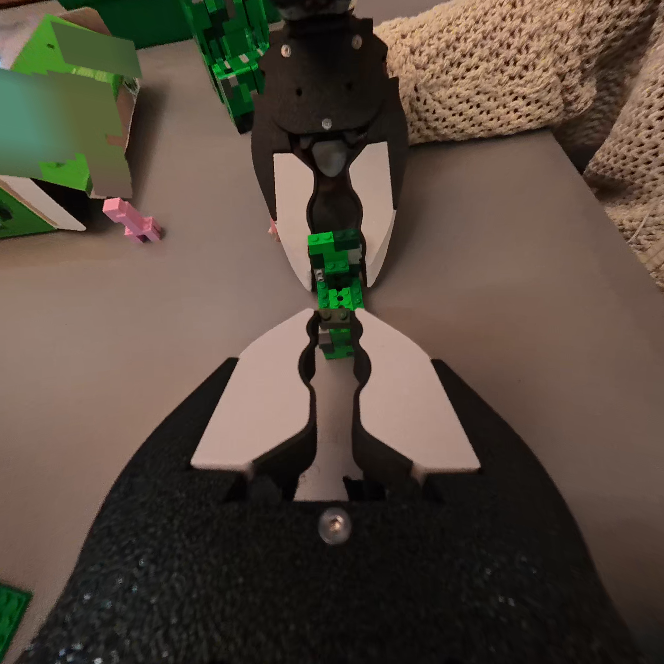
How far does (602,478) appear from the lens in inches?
6.37

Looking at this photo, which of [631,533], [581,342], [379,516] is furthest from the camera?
[581,342]

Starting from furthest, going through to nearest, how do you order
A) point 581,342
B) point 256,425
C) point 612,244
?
point 612,244 → point 581,342 → point 256,425

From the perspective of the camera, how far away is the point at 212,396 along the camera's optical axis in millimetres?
80

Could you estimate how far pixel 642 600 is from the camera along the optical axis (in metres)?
0.141

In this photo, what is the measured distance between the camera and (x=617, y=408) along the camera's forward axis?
175 mm

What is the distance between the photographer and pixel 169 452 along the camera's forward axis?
0.215 ft

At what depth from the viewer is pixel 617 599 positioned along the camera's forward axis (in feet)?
0.465

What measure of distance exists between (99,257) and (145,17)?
0.367 m

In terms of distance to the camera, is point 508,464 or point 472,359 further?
point 472,359

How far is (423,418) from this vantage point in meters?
0.075

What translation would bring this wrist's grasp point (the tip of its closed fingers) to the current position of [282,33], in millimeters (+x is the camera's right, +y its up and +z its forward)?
(-29, 162, 16)

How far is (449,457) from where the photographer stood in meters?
0.065

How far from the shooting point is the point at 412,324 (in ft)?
0.683

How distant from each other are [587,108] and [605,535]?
1.188 feet

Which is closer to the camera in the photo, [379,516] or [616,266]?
[379,516]

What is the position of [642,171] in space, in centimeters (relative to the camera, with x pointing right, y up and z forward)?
(24.3, 12.6, 21.8)

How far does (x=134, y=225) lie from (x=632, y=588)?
16.03 inches

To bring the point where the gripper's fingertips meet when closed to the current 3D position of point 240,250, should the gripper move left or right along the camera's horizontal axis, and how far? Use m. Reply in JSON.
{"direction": "left", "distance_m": 0.082}

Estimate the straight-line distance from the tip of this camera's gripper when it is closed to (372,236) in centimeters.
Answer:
8.0

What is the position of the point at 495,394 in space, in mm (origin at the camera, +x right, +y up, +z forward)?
(108, -42, 185)

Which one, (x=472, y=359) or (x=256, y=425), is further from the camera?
(x=472, y=359)

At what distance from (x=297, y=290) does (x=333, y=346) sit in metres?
0.072

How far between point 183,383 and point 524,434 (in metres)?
0.233

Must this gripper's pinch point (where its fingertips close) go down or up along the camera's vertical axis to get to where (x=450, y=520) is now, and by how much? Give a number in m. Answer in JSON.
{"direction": "down", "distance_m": 0.043}

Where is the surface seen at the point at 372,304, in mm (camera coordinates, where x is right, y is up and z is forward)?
(32, 22, 217)

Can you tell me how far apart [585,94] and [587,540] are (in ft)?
1.215
